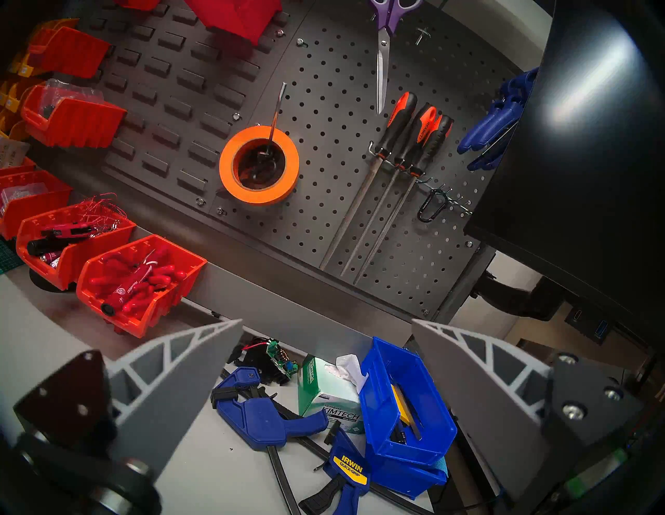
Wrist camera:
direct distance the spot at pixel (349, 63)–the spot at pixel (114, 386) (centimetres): 47.0
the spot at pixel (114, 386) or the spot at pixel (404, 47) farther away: spot at pixel (404, 47)
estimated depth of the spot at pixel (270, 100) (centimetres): 38.0
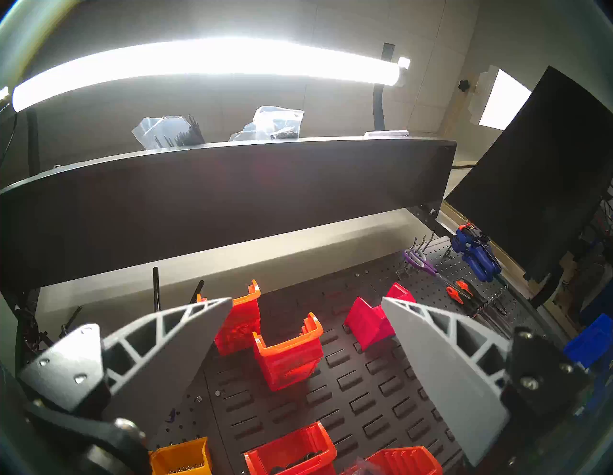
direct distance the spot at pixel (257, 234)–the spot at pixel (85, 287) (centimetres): 58.2
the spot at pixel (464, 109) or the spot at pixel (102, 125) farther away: spot at pixel (102, 125)
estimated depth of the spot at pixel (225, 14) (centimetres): 106.2
